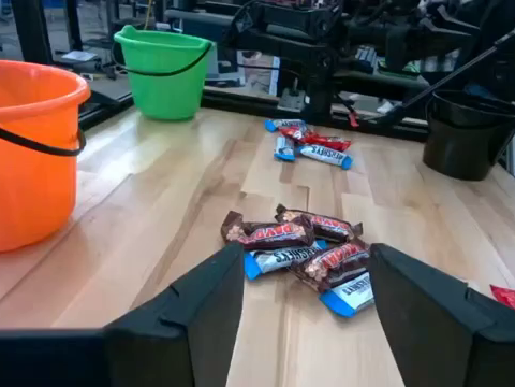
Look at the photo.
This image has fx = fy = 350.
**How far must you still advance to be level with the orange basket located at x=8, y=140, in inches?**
5.1

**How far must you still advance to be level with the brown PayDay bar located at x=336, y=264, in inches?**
6.8

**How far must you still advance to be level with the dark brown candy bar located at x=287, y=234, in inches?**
8.5

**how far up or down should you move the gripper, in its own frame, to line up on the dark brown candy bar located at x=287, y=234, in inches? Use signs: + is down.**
3.8

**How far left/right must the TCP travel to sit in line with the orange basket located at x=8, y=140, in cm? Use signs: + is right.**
-18.8

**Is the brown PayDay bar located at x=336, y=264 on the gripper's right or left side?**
right

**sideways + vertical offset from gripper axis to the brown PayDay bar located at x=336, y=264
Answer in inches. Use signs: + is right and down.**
[1.7, 4.2]

